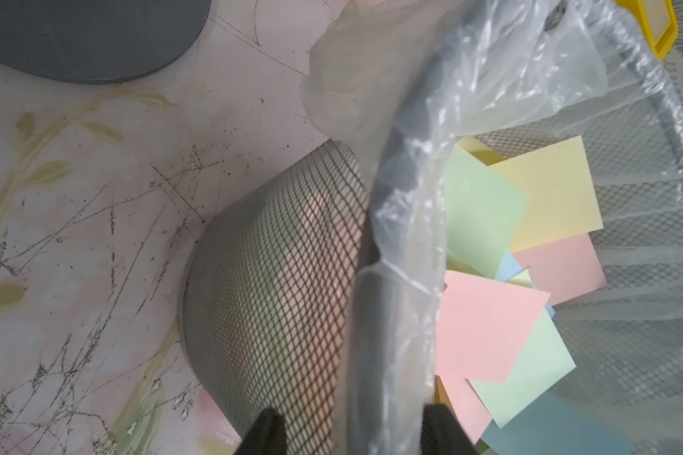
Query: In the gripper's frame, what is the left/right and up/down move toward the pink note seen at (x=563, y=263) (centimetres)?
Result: To line the gripper up with the pink note seen at (x=563, y=263) in its own frame, it should move 12.4 centimetres right and 4.0 centimetres down.
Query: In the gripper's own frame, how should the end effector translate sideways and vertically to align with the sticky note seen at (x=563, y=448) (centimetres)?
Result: It's 11.4 centimetres right and 11.5 centimetres down in the gripper's frame.
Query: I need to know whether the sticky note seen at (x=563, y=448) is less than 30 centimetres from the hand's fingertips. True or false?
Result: True.
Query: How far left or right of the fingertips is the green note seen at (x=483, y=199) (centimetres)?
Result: Estimate: 6.5 centimetres right.
